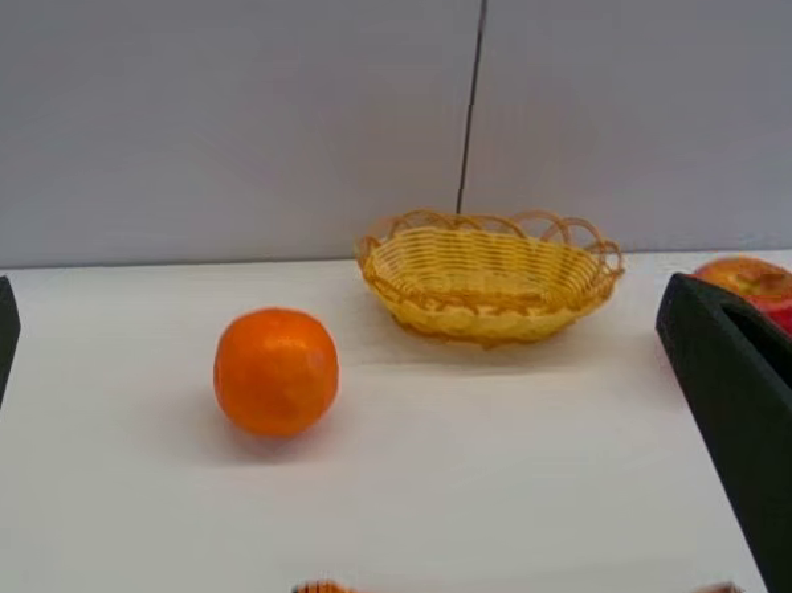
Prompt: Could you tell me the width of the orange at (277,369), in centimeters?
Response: roughly 7.3cm

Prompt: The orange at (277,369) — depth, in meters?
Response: roughly 0.488m

